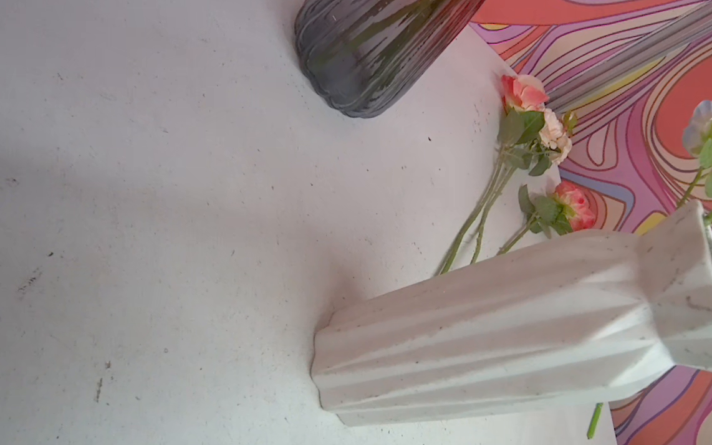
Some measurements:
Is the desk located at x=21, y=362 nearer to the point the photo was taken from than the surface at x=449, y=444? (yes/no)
yes

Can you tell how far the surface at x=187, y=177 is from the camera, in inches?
11.1

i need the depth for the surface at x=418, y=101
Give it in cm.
49.7

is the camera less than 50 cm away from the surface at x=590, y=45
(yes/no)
no

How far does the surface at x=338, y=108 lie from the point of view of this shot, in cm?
38.7

